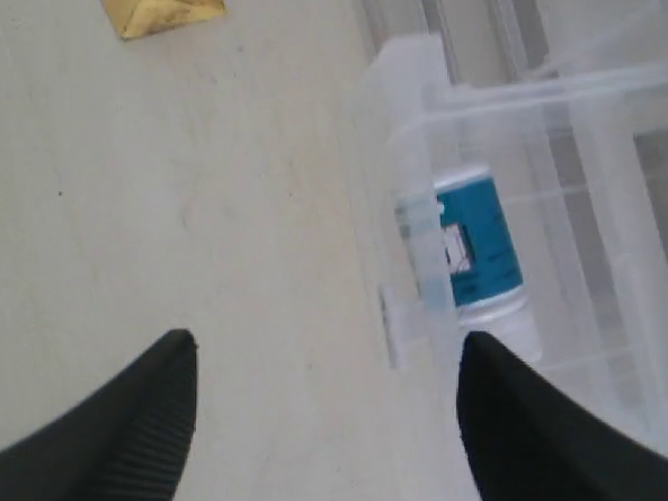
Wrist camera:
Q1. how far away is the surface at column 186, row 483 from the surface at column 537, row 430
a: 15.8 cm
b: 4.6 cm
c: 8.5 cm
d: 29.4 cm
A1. d

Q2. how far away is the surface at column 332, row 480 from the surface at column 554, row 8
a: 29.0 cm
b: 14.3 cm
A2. a

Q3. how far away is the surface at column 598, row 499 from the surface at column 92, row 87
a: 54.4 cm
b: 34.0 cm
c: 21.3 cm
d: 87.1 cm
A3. b

